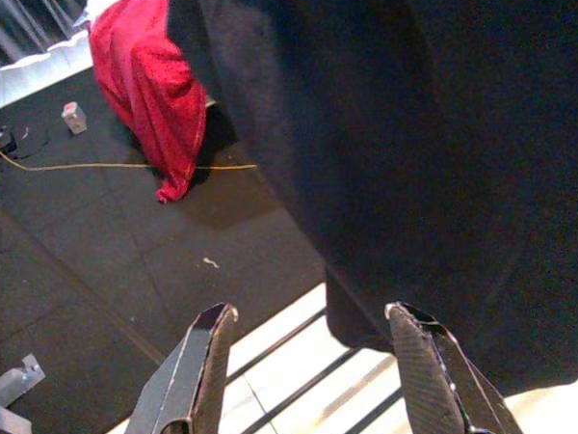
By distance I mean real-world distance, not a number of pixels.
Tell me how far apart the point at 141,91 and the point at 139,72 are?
0.06 metres

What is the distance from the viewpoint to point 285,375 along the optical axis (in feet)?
2.90

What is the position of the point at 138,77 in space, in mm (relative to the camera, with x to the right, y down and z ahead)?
(-468, -431, 1194)

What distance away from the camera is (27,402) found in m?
0.95

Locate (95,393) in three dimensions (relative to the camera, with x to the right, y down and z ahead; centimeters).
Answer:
(-47.1, 42.9, 93.3)

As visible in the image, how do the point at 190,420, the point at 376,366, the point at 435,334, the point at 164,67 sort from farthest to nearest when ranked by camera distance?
1. the point at 164,67
2. the point at 376,366
3. the point at 435,334
4. the point at 190,420

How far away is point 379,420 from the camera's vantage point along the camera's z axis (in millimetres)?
802

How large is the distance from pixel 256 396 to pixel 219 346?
0.86 m

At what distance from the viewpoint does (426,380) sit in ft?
0.28

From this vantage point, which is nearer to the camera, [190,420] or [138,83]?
[190,420]

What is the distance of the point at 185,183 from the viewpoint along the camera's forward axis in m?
1.34

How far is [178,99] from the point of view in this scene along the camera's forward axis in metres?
1.18

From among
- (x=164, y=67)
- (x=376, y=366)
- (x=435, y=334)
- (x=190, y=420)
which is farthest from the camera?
(x=164, y=67)

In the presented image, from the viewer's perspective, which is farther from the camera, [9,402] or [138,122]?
[138,122]

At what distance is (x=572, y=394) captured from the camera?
761 mm

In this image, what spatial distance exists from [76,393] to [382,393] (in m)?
0.73

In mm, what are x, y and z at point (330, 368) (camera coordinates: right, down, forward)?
(83, 304, 772)

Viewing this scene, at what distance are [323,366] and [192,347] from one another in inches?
33.95

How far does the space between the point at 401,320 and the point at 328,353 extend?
33.41 inches

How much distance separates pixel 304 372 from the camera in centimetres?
88.1

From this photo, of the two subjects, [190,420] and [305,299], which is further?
[305,299]

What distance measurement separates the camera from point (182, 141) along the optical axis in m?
1.25

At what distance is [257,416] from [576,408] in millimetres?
632
